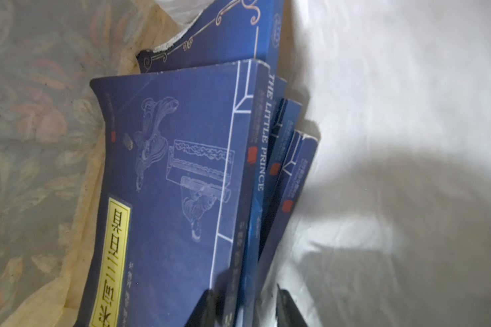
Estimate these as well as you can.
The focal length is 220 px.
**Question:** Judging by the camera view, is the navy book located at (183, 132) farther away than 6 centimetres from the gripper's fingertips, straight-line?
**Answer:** yes

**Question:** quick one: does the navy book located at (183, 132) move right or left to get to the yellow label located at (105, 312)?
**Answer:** left

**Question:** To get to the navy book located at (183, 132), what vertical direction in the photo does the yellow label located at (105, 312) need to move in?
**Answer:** up

